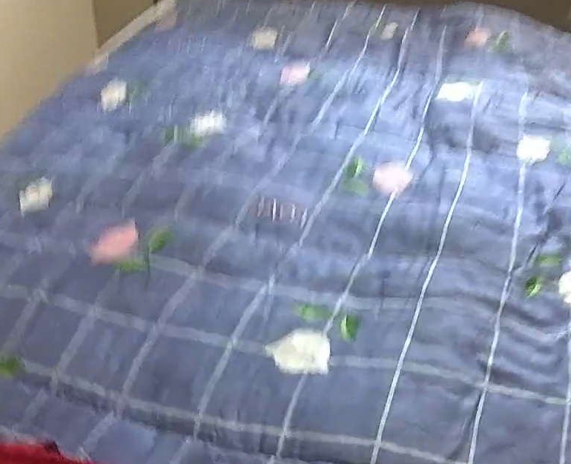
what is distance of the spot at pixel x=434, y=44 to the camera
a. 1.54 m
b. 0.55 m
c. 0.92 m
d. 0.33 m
c
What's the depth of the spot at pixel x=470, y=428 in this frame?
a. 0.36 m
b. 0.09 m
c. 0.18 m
a
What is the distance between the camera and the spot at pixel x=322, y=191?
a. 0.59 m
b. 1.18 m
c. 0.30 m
a
